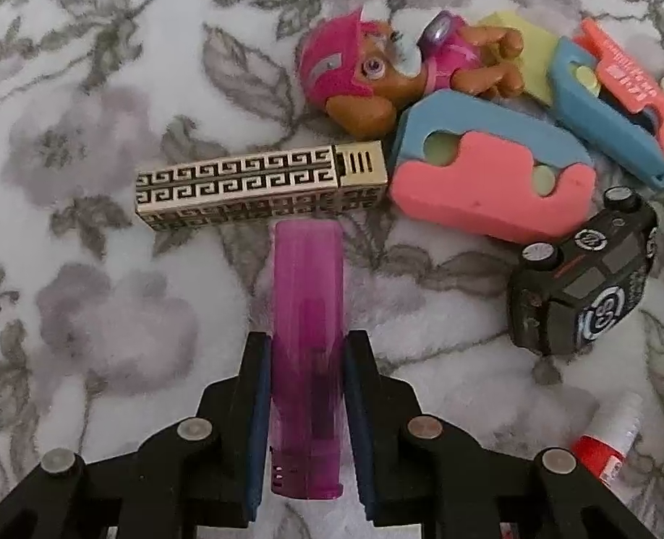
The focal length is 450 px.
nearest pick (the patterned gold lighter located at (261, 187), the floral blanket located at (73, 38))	patterned gold lighter
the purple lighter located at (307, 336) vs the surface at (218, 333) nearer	purple lighter located at (307, 336)
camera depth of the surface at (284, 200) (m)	0.137
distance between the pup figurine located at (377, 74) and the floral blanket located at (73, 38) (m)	0.146
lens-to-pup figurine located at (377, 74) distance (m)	0.131
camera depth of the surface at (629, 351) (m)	0.145
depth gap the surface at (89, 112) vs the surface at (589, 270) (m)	0.037
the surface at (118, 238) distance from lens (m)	0.147
